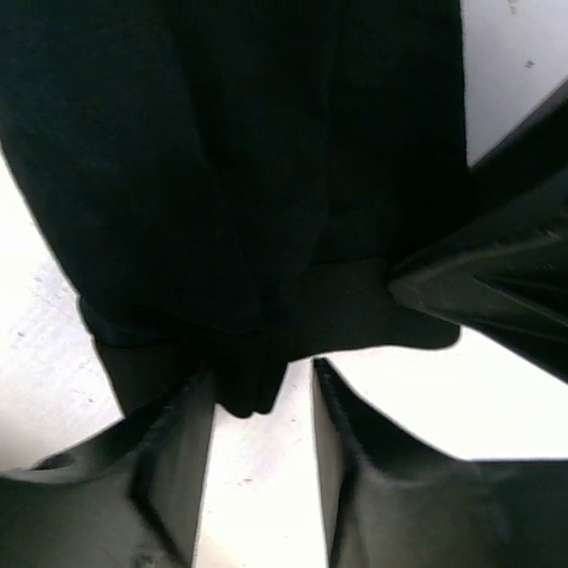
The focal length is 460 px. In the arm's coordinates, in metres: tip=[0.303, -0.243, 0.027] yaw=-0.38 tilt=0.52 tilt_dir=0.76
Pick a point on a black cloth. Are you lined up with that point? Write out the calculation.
Black cloth: at (226, 165)
Going straight down, the gripper lands at: (265, 363)
Offset right in the picture ~ -0.010 m
Offset up in the picture ~ 0.064 m
Picture right, in the arm's axes = (cos(yaw), sin(yaw)) = (cos(-0.38), sin(-0.38)) = (0.929, -0.371)
Picture up, in the arm's axes = (-sin(yaw), cos(yaw)) = (0.371, 0.929)
Move = offset right * picture right + offset up * picture up = -0.010 * (0.929, -0.371) + 0.064 * (0.371, 0.929) = (0.014, 0.063) m
Target = tip + move = (0.303, -0.243) + (0.014, 0.063) = (0.317, -0.180) m
Distance to move = sqrt(0.014**2 + 0.063**2) = 0.065 m
Lined up (within 0.02 m)? 0.065 >= 0.02, so no
